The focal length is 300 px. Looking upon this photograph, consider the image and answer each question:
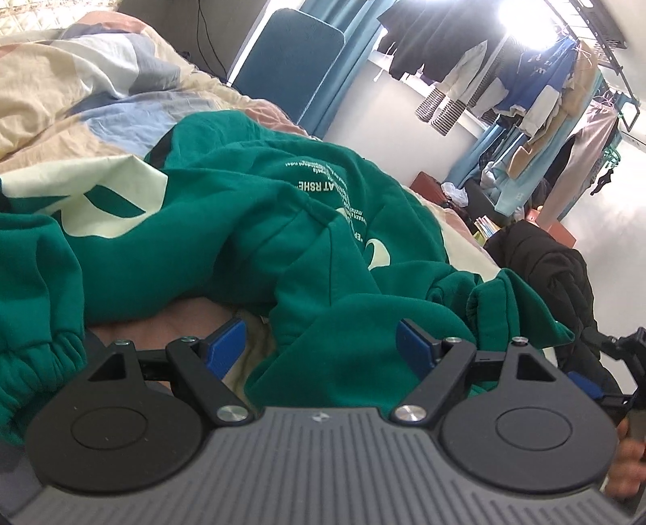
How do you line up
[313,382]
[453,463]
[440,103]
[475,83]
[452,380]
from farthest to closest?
[440,103]
[475,83]
[313,382]
[452,380]
[453,463]

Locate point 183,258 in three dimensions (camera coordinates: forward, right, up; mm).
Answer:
(219, -108, -1)

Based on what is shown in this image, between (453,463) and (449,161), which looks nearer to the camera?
(453,463)

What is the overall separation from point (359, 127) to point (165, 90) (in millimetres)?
1806

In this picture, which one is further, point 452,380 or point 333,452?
point 452,380

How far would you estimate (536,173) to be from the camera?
4.467 ft

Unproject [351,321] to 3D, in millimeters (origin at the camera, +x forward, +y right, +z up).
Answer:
(205, 20, -44)

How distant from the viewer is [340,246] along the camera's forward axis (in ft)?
0.899

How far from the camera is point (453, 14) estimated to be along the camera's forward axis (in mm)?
915

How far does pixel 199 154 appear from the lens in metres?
0.393

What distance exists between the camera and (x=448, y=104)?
1502 mm

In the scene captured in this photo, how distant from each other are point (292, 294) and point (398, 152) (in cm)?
227.9

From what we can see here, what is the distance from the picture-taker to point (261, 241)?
25.0 cm

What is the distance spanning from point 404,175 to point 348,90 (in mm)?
822

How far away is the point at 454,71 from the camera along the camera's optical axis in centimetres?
129.0

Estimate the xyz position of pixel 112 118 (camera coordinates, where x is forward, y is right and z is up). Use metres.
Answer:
(0.396, -0.369, 0.242)

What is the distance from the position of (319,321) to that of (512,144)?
5.742 feet

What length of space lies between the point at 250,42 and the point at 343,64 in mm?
906

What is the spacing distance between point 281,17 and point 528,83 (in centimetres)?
126.5

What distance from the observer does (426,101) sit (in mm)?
1787

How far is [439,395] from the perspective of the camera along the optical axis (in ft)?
0.220

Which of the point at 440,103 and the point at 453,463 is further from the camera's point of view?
the point at 440,103

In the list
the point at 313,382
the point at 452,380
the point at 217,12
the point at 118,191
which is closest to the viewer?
the point at 452,380
